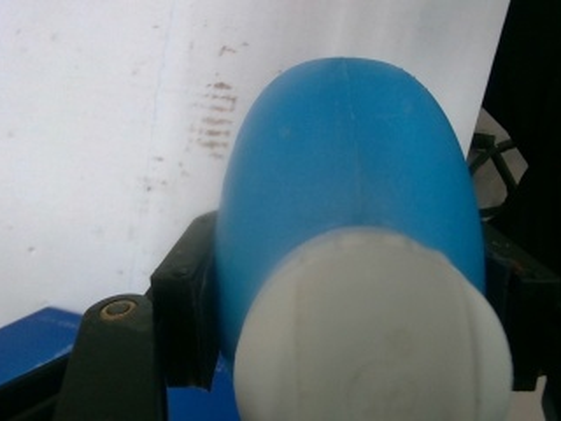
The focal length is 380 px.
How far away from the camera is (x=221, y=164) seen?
37.7cm

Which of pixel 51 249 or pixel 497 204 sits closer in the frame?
pixel 51 249

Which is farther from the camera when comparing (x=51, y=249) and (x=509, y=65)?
(x=509, y=65)

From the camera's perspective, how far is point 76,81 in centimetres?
38.6

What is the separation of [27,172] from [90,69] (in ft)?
0.42

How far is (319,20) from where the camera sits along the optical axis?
348mm

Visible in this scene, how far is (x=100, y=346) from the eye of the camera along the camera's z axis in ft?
0.20

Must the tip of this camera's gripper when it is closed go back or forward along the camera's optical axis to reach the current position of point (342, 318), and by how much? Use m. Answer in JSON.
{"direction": "back", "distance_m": 0.064}

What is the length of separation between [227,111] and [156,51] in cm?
8.9

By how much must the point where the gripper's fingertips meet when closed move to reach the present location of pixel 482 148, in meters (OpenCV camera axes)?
(0.445, -0.149, 0.728)

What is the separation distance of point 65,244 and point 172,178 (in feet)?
0.46

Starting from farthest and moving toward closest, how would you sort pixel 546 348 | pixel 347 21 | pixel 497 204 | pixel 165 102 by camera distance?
pixel 497 204 → pixel 165 102 → pixel 347 21 → pixel 546 348

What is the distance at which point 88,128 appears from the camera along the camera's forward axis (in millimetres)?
391

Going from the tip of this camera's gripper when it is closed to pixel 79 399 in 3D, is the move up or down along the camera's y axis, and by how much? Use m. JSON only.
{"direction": "down", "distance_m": 0.017}

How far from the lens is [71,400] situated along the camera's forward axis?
5.1 cm

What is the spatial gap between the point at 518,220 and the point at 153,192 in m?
0.43

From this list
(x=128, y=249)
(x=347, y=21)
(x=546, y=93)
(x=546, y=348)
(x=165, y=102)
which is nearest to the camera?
(x=546, y=348)

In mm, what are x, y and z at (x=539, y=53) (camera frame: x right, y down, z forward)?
(303, -184, 429)

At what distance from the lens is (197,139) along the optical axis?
14.84 inches

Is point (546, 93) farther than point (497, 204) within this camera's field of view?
No

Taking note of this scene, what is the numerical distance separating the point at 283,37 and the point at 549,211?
35.6 centimetres

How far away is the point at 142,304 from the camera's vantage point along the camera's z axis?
0.234ft

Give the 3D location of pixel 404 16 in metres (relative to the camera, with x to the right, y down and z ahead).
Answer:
(0.112, -0.176, 0.339)

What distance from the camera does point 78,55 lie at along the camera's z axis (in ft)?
1.25

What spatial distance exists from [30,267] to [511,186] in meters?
0.88

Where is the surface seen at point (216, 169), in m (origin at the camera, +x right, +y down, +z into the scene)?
(-0.062, -0.041, 0.378)

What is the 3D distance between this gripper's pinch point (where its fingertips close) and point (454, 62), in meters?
0.30
